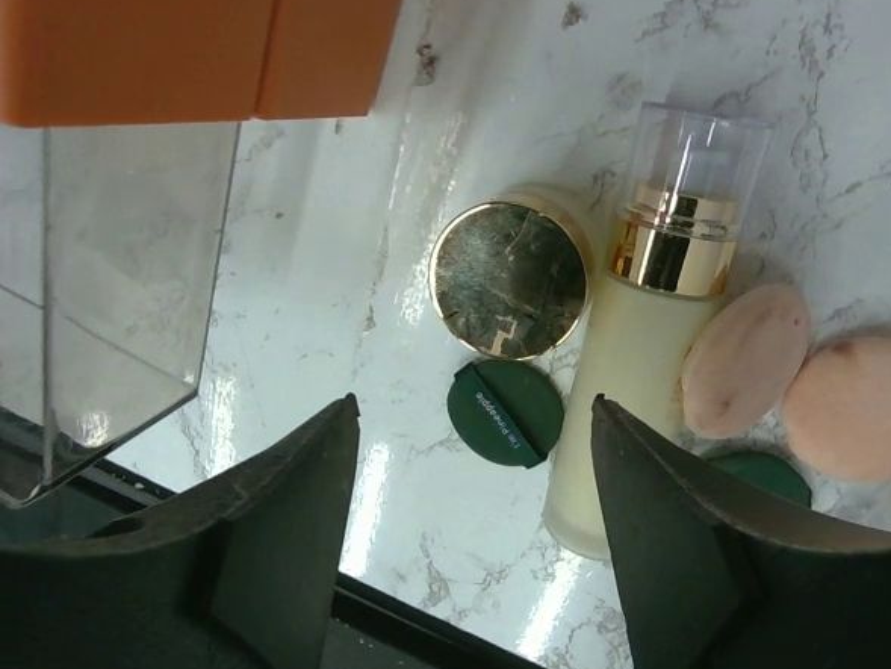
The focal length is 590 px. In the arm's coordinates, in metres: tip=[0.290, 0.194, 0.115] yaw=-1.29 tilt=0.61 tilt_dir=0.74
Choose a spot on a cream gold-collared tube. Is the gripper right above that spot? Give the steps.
Cream gold-collared tube: at (693, 165)
Where the gripper would land: (525, 338)
Gap right in the picture ≈ 0.049 m
Gap up in the picture ≈ 0.057 m
Picture right, in the arm's axes = (cos(yaw), sin(yaw)) = (cos(-1.29), sin(-1.29)) = (0.277, -0.961)
Picture up, in the arm's axes = (-sin(yaw), cos(yaw)) = (0.961, 0.277)
Move = gap right × picture right + gap up × picture up = 0.049 × (0.277, -0.961) + 0.057 × (0.961, 0.277) = (0.068, -0.031) m
New position = tip + move = (0.290, 0.194) + (0.068, -0.031) = (0.358, 0.163) m
Distance to move = √(0.068² + (-0.031)²) = 0.075 m
Lined up (within 0.02 m)? 0.075 ≥ 0.02, so no
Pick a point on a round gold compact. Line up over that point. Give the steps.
Round gold compact: at (512, 264)
Where the gripper would land: (525, 338)
Gap right in the picture ≈ -0.005 m
Gap up in the picture ≈ 0.025 m
Picture right, in the arm's axes = (cos(yaw), sin(yaw)) = (cos(-1.29), sin(-1.29)) = (0.277, -0.961)
Picture up, in the arm's axes = (-sin(yaw), cos(yaw)) = (0.961, 0.277)
Move = gap right × picture right + gap up × picture up = -0.005 × (0.277, -0.961) + 0.025 × (0.961, 0.277) = (0.023, 0.012) m
New position = tip + move = (0.290, 0.194) + (0.023, 0.012) = (0.313, 0.206) m
Distance to move = √(0.023² + 0.012²) = 0.026 m
Already lined up (within 0.02 m)? 0.026 ≥ 0.02, so no
